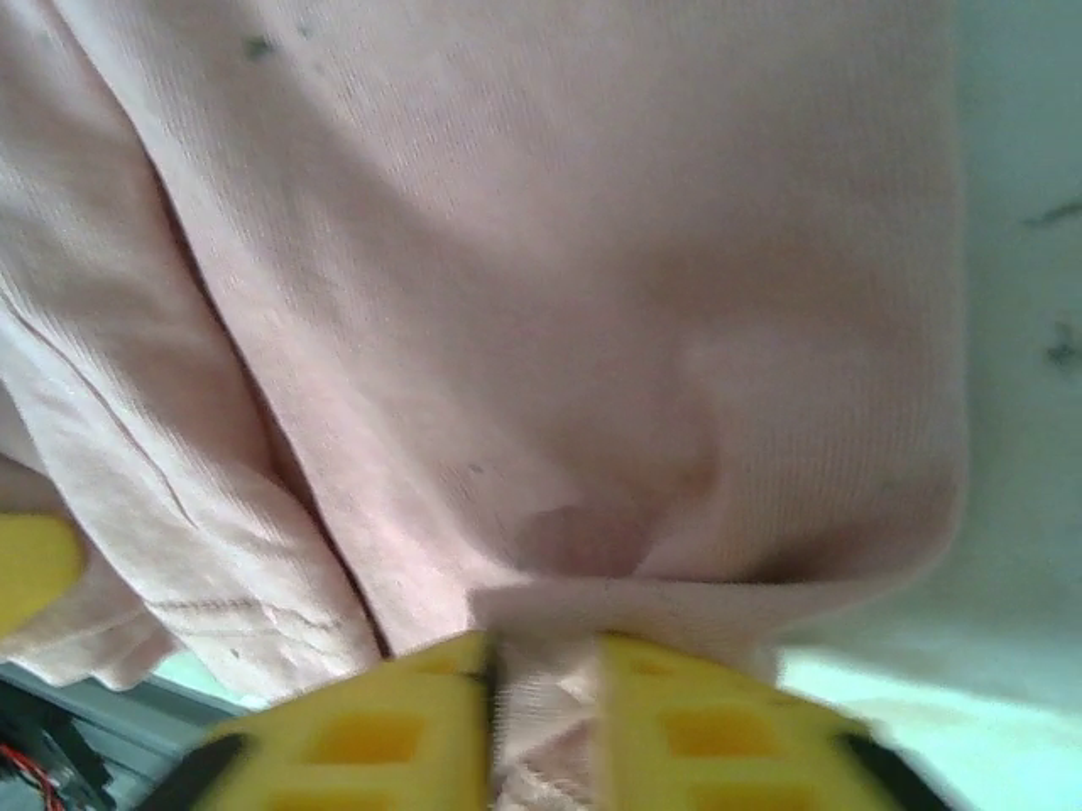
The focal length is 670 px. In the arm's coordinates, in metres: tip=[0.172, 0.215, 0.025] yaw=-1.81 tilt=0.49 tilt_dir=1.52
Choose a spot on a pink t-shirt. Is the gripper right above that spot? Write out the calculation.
Pink t-shirt: pixel (558, 304)
Where the gripper would land: (545, 663)
Error right in the picture ≈ -0.006 m
Error up in the picture ≈ 0.047 m
Picture right, in the arm's axes = (cos(yaw), sin(yaw)) = (cos(-1.81), sin(-1.81)) = (-0.237, -0.972)
Picture up, in the arm's axes = (-sin(yaw), cos(yaw)) = (0.972, -0.237)
Move = error right * picture right + error up * picture up = -0.006 * (-0.237, -0.972) + 0.047 * (0.972, -0.237) = (0.047, -0.005) m
Target = tip + move = (0.172, 0.215) + (0.047, -0.005) = (0.219, 0.210) m
Length of the move = sqrt(0.047^2 + (-0.005)^2) = 0.047 m
Lined up (within 0.02 m)? 0.047 >= 0.02, so no
